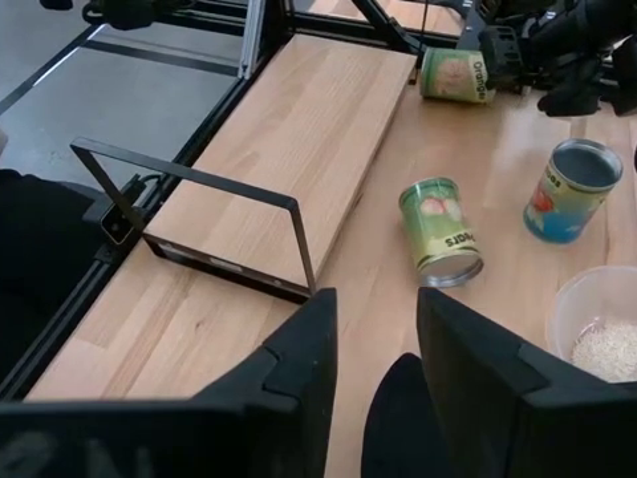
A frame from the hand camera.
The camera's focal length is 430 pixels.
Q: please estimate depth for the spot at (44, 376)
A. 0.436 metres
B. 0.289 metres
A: A.
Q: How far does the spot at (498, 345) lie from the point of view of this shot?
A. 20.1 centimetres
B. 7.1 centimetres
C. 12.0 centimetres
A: B.
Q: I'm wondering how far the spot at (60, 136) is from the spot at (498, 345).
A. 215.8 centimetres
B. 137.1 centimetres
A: A.
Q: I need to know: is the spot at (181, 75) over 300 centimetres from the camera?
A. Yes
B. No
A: B.
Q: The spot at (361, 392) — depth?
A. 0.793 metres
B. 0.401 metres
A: B.
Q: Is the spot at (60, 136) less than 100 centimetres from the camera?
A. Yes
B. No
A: B.
